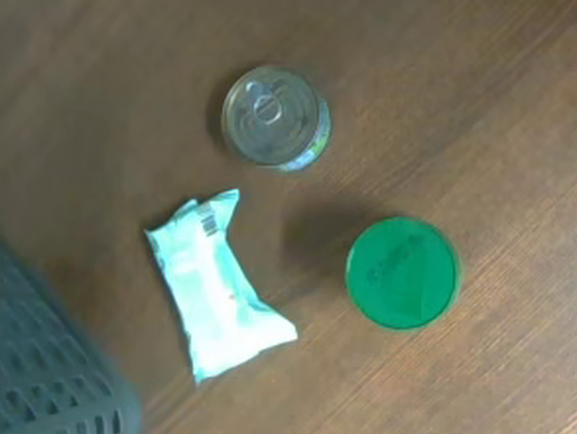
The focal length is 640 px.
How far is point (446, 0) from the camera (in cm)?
47.6
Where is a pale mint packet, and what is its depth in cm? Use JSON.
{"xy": [233, 326], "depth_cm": 45.2}
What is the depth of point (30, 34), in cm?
57.1
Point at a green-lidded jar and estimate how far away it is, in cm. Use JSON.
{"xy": [404, 269], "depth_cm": 37.5}
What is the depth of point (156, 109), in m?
0.527
